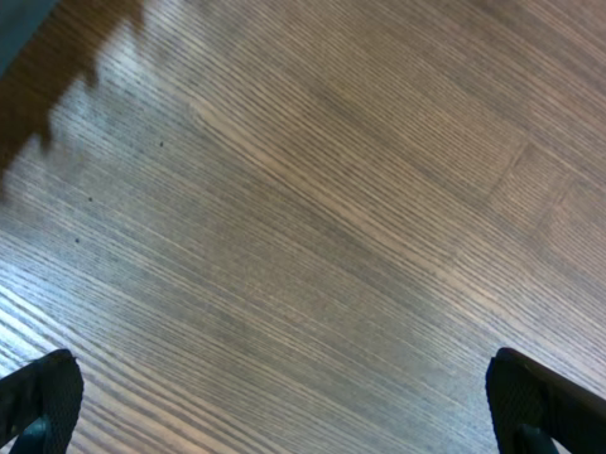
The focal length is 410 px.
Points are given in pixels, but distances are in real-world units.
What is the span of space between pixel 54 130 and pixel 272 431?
196 millimetres

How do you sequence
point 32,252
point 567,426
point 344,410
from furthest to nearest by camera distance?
point 344,410, point 32,252, point 567,426

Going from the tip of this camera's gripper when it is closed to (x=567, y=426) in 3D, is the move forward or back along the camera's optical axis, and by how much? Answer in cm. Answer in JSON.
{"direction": "back", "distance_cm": 2.4}

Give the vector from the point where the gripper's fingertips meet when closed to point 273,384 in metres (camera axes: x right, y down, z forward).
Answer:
(-0.012, 0.052, 0.129)

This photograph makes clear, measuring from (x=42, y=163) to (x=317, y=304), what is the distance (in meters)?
0.16

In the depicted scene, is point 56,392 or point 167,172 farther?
point 167,172

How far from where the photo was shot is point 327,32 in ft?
0.71

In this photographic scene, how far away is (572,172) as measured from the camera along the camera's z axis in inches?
9.59

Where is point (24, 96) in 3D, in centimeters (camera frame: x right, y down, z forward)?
(-13.8, -6.5, 19.5)

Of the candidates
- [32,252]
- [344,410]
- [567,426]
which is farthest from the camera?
[344,410]

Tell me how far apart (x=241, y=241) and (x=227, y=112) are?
0.07m

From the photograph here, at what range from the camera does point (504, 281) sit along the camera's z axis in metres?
0.24

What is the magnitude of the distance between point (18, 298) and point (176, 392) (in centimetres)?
9.4

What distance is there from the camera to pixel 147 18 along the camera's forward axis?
20.2 centimetres

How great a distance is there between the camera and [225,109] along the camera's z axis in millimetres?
211

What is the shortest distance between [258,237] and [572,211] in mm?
185

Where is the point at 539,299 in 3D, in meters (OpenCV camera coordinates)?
(0.139, 0.043, 0.245)

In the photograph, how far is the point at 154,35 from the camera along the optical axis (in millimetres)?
203

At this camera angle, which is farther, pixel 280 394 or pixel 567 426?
pixel 280 394

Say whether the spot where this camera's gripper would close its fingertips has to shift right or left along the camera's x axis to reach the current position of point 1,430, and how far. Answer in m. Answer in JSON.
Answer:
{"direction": "left", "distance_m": 0.047}

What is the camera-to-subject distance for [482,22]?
0.23 m

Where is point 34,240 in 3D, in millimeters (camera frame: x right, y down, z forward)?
(-136, 7, 200)

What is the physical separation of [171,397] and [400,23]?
9.33 inches

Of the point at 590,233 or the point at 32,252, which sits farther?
the point at 590,233

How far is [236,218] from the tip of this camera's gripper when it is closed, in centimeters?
12.9

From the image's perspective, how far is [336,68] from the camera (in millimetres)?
219

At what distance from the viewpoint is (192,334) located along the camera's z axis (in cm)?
21.5
